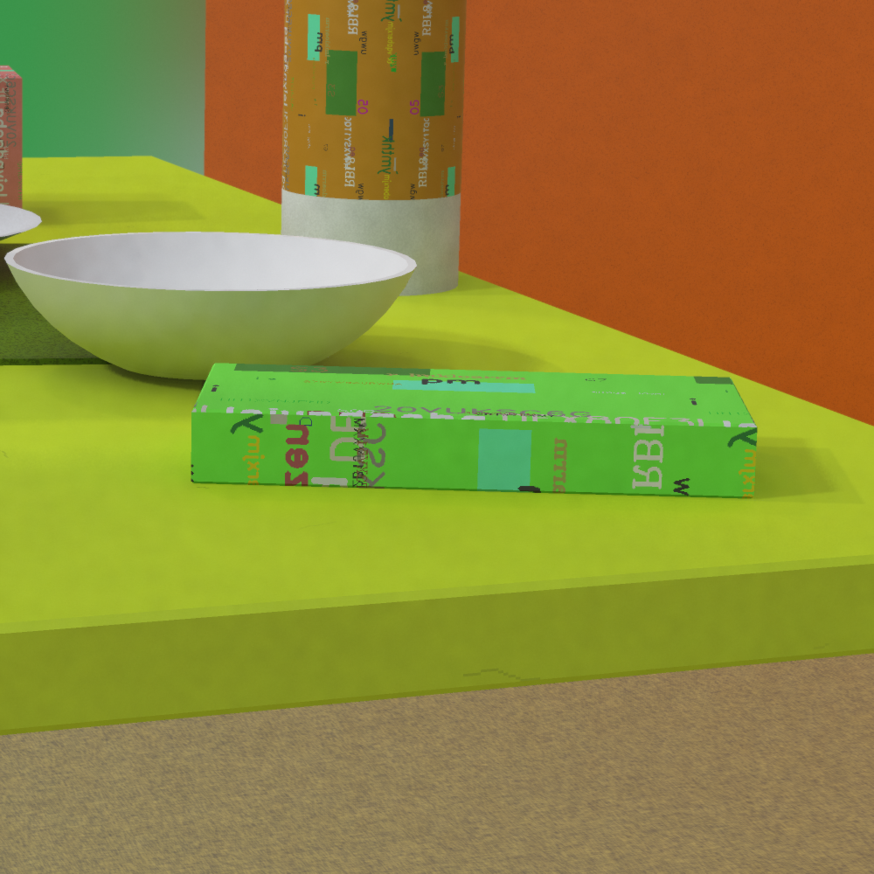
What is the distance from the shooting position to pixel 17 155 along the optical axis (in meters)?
1.344

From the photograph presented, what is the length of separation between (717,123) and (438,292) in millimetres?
3828

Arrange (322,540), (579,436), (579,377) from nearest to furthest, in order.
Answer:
(322,540) < (579,436) < (579,377)

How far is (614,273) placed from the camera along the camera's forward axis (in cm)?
522.5

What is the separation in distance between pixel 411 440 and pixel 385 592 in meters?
0.116

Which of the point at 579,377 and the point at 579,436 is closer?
the point at 579,436

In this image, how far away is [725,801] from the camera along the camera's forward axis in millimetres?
2958

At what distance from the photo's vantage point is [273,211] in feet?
4.693

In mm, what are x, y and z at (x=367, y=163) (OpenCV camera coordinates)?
(-29, -112, 1158)

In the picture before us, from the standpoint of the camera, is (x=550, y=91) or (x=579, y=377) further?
(x=550, y=91)

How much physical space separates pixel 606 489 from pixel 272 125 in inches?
212.96

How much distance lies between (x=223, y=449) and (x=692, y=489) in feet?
0.447

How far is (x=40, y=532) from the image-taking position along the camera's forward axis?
2.477ft

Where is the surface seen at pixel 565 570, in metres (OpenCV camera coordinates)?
(0.033, 0.034, 0.731)

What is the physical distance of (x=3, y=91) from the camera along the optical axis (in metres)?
1.336

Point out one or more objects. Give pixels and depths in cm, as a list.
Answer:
- bowl [209, 316]: 92.5 cm

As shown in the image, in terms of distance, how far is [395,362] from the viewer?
3.348ft

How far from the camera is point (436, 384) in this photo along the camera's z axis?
861 millimetres
